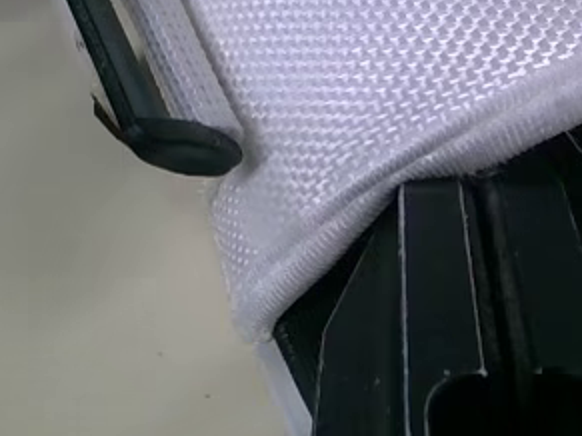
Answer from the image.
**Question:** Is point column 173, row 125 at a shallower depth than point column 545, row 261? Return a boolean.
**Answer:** false

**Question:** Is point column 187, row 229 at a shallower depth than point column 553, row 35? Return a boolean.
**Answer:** false

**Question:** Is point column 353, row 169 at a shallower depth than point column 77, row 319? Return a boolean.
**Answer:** true

